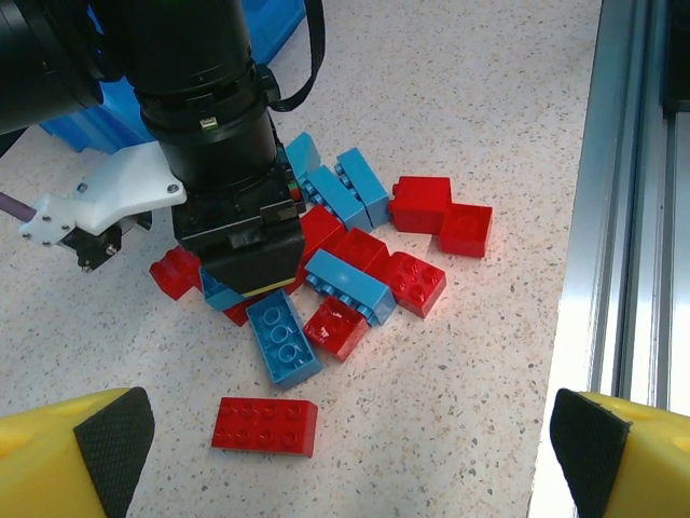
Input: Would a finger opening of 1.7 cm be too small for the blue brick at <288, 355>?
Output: yes
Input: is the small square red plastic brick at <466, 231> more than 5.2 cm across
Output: no
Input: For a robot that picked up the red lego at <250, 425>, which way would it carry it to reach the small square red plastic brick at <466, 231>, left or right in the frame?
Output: right
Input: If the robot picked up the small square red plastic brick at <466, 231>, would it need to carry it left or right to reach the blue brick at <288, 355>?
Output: left
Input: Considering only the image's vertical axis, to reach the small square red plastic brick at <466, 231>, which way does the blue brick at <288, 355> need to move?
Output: up
